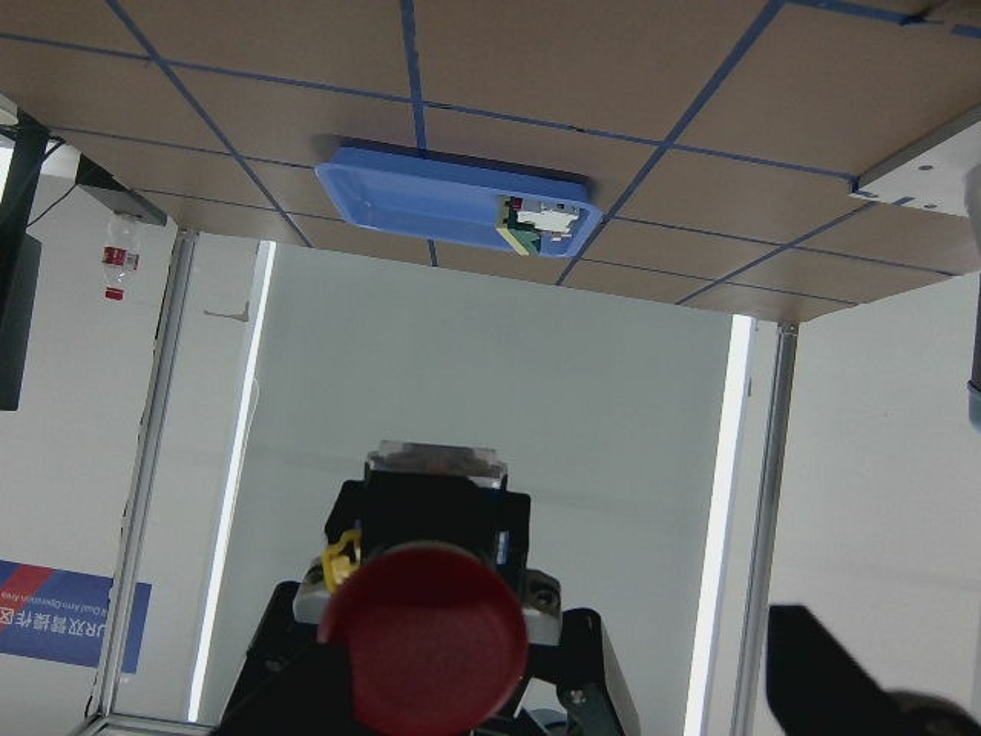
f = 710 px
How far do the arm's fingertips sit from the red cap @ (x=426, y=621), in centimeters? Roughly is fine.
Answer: 4 cm
